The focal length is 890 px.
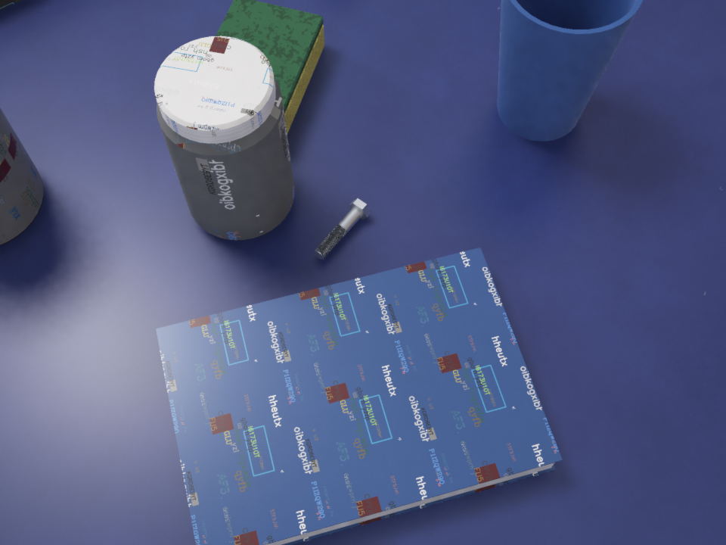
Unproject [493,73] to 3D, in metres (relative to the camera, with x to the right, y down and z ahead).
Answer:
(0.090, -0.137, 0.609)

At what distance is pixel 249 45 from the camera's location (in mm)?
471

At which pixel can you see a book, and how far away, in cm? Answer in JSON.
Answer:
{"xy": [351, 403], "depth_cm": 48.0}

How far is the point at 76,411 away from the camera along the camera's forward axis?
19.71 inches

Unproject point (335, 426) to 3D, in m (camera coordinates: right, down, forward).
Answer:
(-0.015, 0.082, 0.474)

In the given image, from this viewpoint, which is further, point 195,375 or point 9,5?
point 9,5

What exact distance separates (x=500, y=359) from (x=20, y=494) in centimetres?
27.2

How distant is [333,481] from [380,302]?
0.106 metres

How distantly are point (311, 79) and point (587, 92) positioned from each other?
0.613 ft

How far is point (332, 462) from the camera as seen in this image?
466 mm

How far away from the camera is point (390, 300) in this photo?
50.8 centimetres

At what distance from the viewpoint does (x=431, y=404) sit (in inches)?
18.88

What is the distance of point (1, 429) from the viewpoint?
49.6 cm

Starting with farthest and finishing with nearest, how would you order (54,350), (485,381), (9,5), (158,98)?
(9,5)
(54,350)
(485,381)
(158,98)

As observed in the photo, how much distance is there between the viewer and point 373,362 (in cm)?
49.1

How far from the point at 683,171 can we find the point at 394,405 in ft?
0.825

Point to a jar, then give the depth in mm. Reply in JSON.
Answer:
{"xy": [226, 135], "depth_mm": 454}

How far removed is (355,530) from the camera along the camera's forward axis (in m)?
0.470

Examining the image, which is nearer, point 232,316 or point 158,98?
point 158,98
